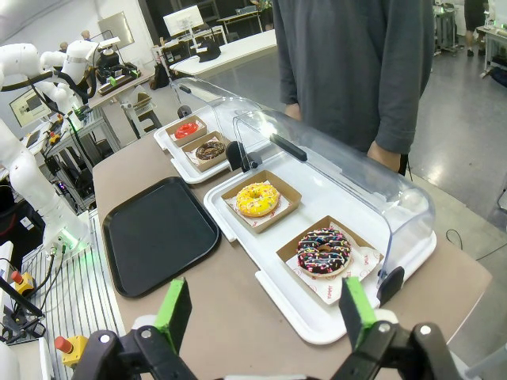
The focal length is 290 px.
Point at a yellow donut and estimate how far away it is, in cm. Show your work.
Pixel: (257, 198)
Opposite edges: (236, 199), (278, 199)
Size in the image = 278 - 236 = 42 px
True size ≈ 8.9 cm
Distance from the camera = focal length * true size / size in the image = 290 * 8.9 / 42 = 61.5 cm
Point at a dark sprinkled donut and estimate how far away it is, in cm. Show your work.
Pixel: (325, 248)
Opposite edges: (297, 252), (350, 252)
Size in the image = 350 - 297 = 53 px
True size ≈ 8.8 cm
Distance from the camera = focal length * true size / size in the image = 290 * 8.8 / 53 = 48.2 cm
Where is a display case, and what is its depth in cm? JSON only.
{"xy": [404, 207], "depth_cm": 33.0}
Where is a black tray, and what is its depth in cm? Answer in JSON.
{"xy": [161, 229], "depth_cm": 65.4}
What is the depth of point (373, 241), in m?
0.49
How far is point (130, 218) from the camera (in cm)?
72.1
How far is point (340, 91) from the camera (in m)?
0.59
